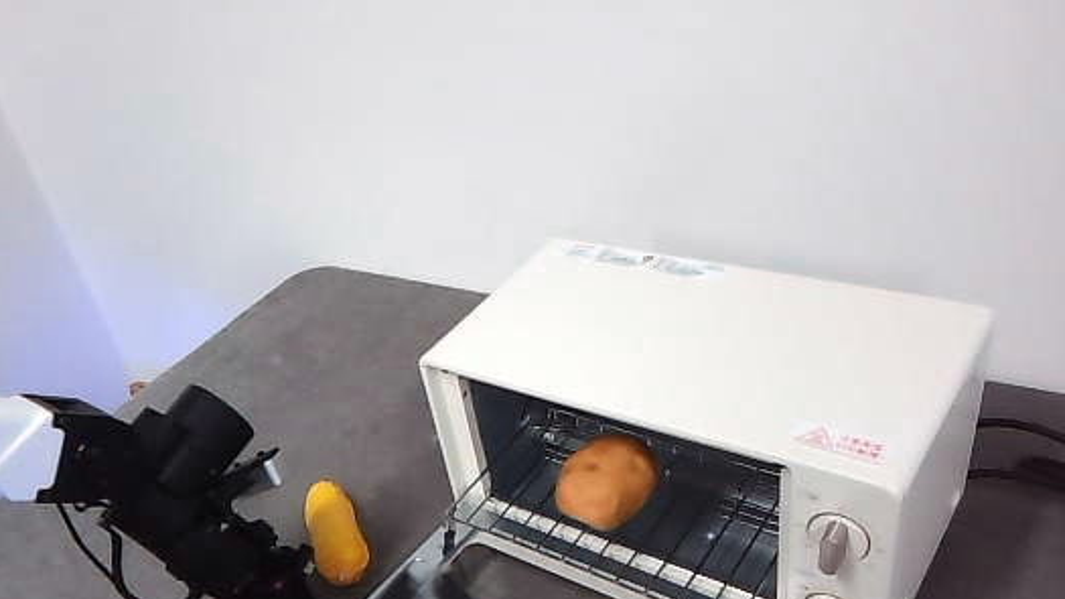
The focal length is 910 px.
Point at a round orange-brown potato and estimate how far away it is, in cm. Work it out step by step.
Position in the image: (607, 484)
Endpoints: (570, 517), (645, 442)
Apparent size = √((645 − 570)² + (517 − 442)²) = 106 px
Actual size ≈ 8.1 cm
Distance from the camera = focal length × actual size / apparent size = 910 × 8.1 / 106 = 69.5 cm
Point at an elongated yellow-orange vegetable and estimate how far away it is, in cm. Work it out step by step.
Position in the image: (341, 551)
Endpoints: (312, 540), (358, 525)
Apparent size = √((358 − 312)² + (540 − 525)²) = 48 px
Actual size ≈ 4.4 cm
Distance from the camera = focal length × actual size / apparent size = 910 × 4.4 / 48 = 83.4 cm
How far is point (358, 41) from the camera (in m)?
1.062
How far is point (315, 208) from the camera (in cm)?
127.1
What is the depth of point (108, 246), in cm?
160.8
